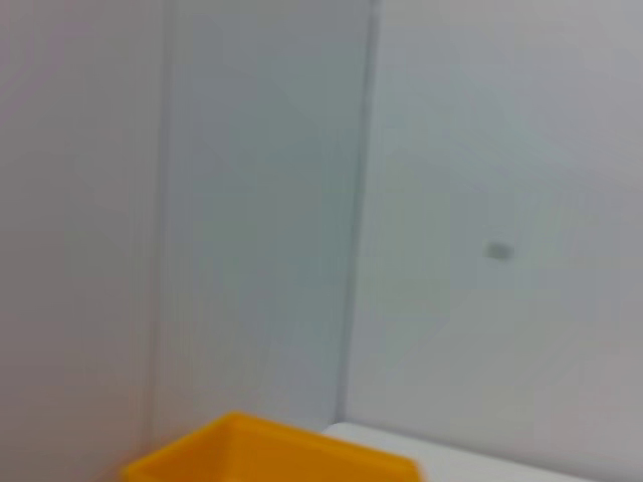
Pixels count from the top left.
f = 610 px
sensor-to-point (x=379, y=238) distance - 82.3 cm
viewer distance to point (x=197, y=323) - 51.9 cm
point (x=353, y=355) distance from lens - 79.2 cm
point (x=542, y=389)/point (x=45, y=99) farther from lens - point (x=542, y=389)
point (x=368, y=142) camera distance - 76.4 cm
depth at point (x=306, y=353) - 68.7 cm
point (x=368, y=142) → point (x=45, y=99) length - 45.4 cm
